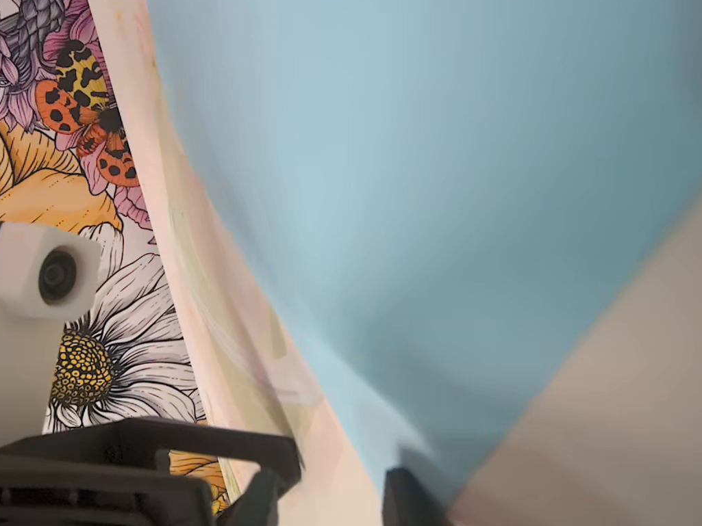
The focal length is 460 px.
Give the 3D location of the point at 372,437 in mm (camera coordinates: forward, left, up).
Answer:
(125, -5, -42)

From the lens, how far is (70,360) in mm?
554

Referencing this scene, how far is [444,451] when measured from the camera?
3.79 inches

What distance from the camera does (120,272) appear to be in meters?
0.553

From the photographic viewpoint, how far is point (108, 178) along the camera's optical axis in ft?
1.700

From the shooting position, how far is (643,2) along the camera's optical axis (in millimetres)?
40

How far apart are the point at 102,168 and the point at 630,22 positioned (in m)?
0.572

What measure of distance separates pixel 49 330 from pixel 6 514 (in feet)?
0.251

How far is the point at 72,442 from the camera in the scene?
0.484ft

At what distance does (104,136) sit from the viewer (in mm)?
504

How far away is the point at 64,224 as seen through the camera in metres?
0.511

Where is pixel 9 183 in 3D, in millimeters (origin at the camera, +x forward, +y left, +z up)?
(474, 368, 80)

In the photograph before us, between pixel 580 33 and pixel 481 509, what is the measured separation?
8.0 centimetres

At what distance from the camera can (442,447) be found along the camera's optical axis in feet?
0.317

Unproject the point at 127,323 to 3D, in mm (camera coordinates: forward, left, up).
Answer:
(574, 283, -69)
